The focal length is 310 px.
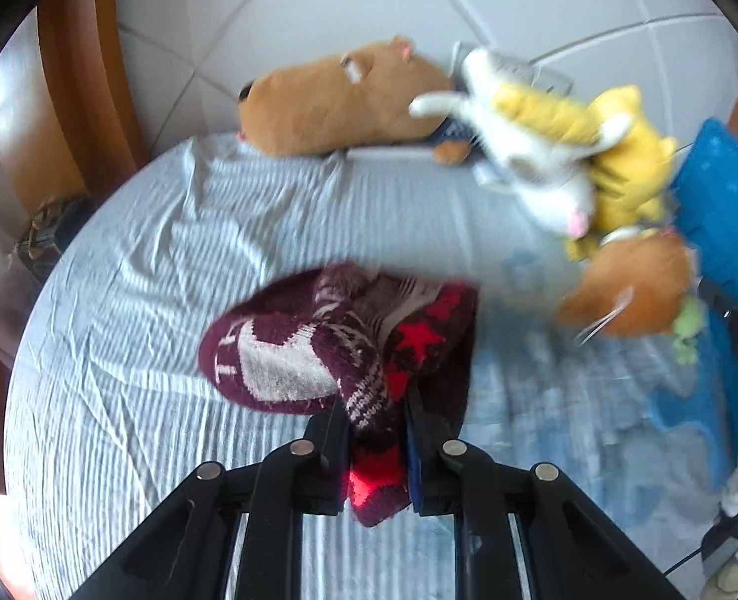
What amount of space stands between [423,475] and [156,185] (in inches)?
19.71

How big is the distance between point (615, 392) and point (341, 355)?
296 millimetres

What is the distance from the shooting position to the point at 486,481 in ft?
0.198

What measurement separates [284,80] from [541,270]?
383 millimetres

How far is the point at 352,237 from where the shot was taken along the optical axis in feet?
1.015

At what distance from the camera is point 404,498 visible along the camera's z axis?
0.097 m

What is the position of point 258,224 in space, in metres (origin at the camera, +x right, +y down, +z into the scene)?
(-0.120, -0.083, 0.311)

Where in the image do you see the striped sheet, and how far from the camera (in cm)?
(128, 373), 20.5 cm

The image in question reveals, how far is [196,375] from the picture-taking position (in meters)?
0.211

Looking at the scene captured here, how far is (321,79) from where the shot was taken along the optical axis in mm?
295

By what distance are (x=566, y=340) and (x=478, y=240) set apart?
5.68 inches

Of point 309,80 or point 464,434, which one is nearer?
point 464,434

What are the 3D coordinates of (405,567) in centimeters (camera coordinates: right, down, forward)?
(2.4, 18.1, 14.6)

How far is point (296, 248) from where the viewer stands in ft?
0.974

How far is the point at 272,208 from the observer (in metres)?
0.327

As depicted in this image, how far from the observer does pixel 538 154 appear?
0.238 meters

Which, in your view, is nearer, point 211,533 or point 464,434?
point 211,533

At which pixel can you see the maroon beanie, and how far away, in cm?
(336,344), 10.6 cm
